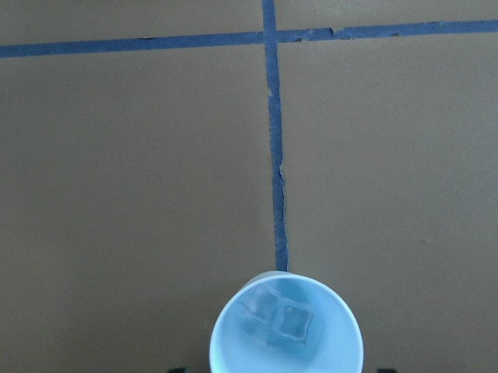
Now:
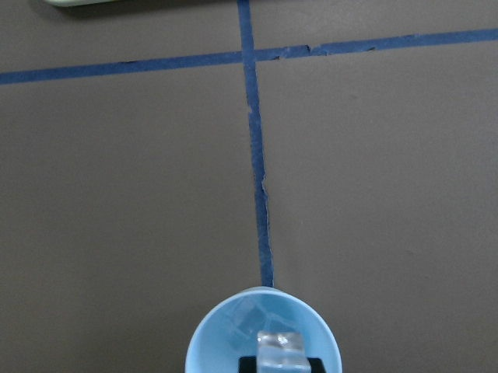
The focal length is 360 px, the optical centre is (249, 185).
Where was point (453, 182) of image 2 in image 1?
[470, 173]
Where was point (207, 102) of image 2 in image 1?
[226, 83]
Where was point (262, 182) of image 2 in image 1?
[280, 166]
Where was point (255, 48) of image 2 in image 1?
[277, 29]
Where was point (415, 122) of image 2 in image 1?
[436, 111]
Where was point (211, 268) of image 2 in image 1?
[226, 251]
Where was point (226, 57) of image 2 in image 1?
[247, 37]
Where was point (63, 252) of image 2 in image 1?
[77, 230]
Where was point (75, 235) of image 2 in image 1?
[90, 214]
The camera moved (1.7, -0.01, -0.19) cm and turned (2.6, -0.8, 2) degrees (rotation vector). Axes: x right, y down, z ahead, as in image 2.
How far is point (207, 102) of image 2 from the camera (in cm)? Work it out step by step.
Same point in image 1: (226, 83)
Lens distortion: small
Without the rotation = (226, 83) rotated by (-2.6, 0.8, -2) degrees = (228, 101)
Shift in x = 228 - 207 = 21 px
Pixels from centre = 228 - 249 = -21 px
Depth = (focal length * move right - pixels from centre * move ahead) / shift = (360 * 1.7 - (-21) * (-0.19)) / 21 = (612 - 3.99) / 21 = 608.01 / 21 = 29.0 cm
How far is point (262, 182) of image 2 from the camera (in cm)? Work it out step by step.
Same point in image 1: (280, 166)
Lens distortion: small
Without the rotation = (280, 166) rotated by (-2.6, 0.8, -2) degrees = (285, 181)
Shift in x = 285 - 262 = 23 px
Pixels from centre = 285 - 249 = 36 px
Depth = (focal length * move right - pixels from centre * move ahead) / shift = (360 * 1.7 - 36 * (-0.19)) / 23 = (612 - (-6.84)) / 23 = 618.84 / 23 = 26.9 cm
